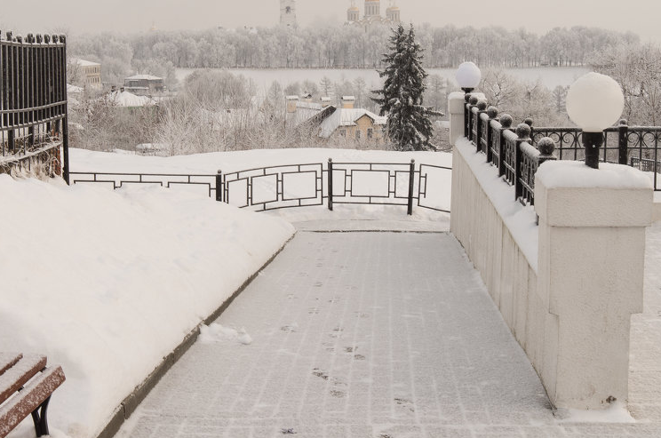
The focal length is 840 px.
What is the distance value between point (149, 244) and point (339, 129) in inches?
2319

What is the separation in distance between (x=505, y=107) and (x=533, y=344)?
2574 inches

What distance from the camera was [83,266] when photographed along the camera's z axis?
6.38 meters

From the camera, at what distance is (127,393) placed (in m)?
4.91

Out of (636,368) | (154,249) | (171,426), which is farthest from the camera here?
(154,249)

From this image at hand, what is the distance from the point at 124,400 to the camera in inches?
190

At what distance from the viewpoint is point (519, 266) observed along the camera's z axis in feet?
21.0

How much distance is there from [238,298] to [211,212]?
2633 mm

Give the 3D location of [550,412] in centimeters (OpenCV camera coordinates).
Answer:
(129, 114, 502)

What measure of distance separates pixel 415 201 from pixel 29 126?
10656 mm

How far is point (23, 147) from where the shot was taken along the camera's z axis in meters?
10.7

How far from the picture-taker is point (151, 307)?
6177 millimetres

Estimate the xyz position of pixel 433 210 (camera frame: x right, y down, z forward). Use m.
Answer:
(2.17, -0.19, 17.96)

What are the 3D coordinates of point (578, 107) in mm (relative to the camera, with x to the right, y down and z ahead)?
(1483, -670, 5083)

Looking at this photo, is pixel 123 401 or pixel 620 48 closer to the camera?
pixel 123 401

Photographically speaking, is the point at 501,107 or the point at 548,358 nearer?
the point at 548,358

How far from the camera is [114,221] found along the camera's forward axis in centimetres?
802

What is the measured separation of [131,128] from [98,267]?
196 feet

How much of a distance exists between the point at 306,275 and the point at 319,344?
2.89 meters

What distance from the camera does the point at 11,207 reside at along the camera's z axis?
258 inches

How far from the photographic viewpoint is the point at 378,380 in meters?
5.58

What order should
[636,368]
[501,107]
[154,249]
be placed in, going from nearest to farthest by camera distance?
[636,368]
[154,249]
[501,107]

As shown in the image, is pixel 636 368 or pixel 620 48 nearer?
pixel 636 368
